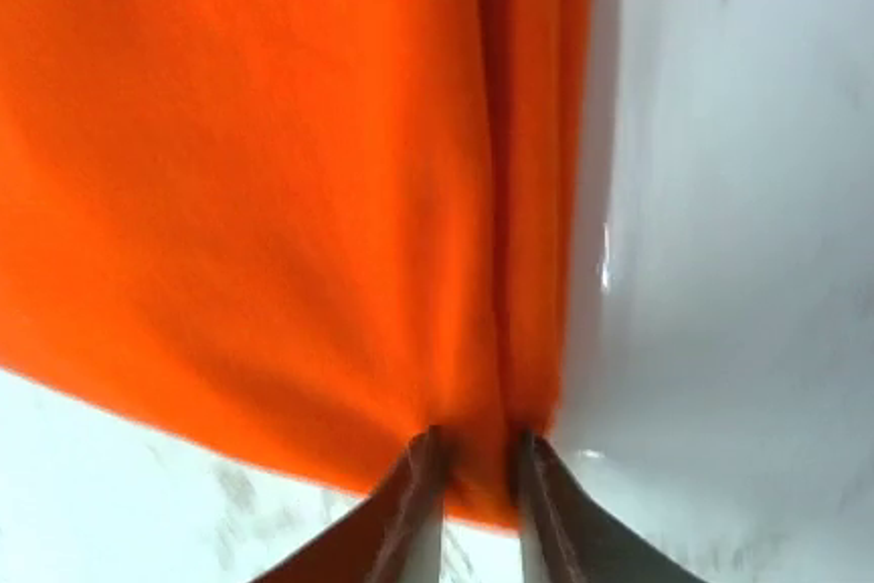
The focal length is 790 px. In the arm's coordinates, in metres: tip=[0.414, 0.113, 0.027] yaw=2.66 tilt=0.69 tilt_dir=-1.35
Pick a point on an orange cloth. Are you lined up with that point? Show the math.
Orange cloth: pixel (213, 132)
Going straight down, the gripper lands at: (505, 432)
Gap right in the image ≈ -0.065 m
Gap up in the image ≈ 0.057 m
Image right, in the arm's axes = (cos(yaw), sin(yaw)) = (cos(2.66), sin(2.66)) = (-0.886, 0.463)
Image up, in the arm's axes = (-sin(yaw), cos(yaw)) = (-0.463, -0.886)
Move = gap right × image right + gap up × image up = -0.065 × (-0.886, 0.463) + 0.057 × (-0.463, -0.886) = (0.031, -0.081) m
Goal = tip + move = (0.414, 0.113) + (0.031, -0.081) = (0.445, 0.032) m
Length of the move = √(0.031² + (-0.081)²) = 0.087 m
Lined up (within 0.02 m)? 0.087 ≥ 0.02, so no
